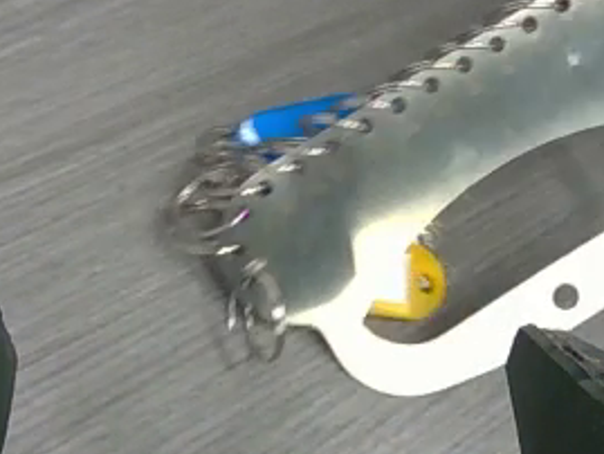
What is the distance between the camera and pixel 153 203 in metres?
0.239

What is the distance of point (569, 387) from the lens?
12.4 cm

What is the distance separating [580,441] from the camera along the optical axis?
120 mm

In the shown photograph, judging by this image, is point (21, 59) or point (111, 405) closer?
point (111, 405)

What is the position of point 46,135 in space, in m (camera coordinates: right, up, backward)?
(-0.069, 0.024, -0.236)

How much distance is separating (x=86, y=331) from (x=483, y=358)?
4.19 inches

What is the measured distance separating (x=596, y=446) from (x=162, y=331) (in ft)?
0.444

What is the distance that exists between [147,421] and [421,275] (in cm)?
8.8

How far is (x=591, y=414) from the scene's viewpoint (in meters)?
0.116

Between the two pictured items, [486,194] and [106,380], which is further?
[486,194]

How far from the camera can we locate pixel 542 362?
137mm

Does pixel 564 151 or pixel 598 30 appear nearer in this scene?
pixel 598 30

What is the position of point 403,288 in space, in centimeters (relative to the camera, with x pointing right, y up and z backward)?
(2.8, -1.7, -24.6)

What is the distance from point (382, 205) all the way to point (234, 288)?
43 mm

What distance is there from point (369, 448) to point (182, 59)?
12.2cm

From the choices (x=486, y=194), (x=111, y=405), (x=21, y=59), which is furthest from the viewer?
(x=486, y=194)

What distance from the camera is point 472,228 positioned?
0.880 feet

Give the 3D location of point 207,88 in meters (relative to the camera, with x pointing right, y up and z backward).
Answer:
(-0.027, 0.040, -0.257)

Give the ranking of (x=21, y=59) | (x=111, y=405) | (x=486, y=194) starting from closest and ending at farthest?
(x=111, y=405) < (x=21, y=59) < (x=486, y=194)

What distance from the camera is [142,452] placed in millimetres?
215

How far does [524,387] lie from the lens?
14.6 cm

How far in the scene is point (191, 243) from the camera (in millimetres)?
231
